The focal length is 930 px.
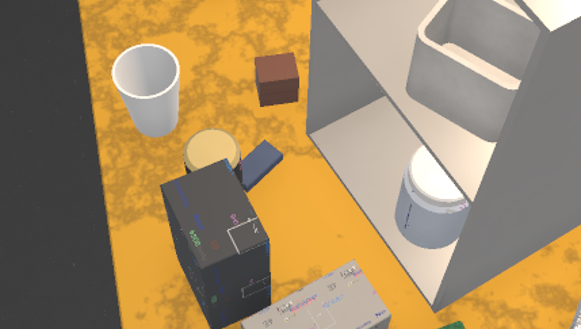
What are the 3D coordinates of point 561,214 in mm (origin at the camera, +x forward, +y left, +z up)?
(890, -263, -49)

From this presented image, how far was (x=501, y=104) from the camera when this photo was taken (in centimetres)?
70.4

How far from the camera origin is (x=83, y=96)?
6.298 feet

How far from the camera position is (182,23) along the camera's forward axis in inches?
43.28

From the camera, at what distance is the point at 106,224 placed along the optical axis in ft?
5.834

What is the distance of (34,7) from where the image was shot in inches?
79.99

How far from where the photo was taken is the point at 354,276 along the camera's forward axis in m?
0.862

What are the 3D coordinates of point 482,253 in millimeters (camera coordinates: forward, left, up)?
(841, -176, -82)

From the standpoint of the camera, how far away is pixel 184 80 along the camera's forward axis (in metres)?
1.060

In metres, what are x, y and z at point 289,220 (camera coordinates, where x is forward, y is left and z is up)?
(0.974, 0.001, -0.058)

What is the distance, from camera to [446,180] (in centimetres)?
86.9

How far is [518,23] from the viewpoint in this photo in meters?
0.729
